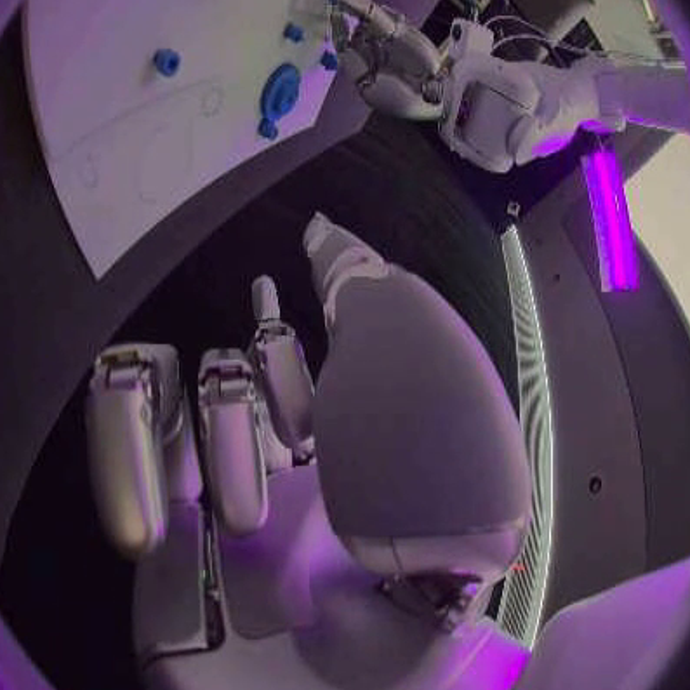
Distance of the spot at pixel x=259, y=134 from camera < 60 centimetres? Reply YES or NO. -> YES
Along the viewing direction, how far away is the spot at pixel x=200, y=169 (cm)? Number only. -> 19.1
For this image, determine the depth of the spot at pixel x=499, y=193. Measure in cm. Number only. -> 210.4
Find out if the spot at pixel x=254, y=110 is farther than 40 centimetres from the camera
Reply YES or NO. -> NO
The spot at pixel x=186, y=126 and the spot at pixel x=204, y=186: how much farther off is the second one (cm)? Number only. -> 7.9
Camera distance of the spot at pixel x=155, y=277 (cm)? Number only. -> 23.1
